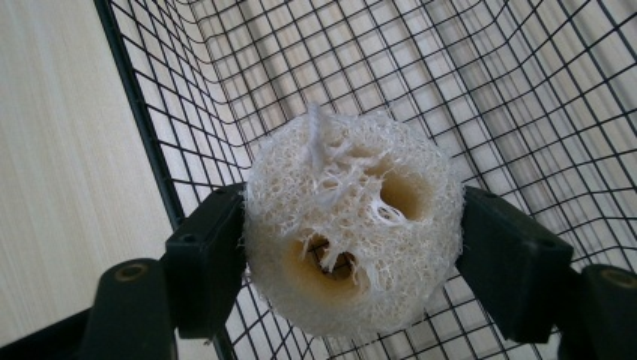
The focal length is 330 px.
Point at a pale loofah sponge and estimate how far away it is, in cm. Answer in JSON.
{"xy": [355, 188], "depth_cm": 7.0}
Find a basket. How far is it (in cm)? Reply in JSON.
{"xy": [505, 75], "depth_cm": 16.0}
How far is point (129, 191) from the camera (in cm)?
18.7
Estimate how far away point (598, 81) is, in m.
0.154
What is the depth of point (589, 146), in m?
0.152
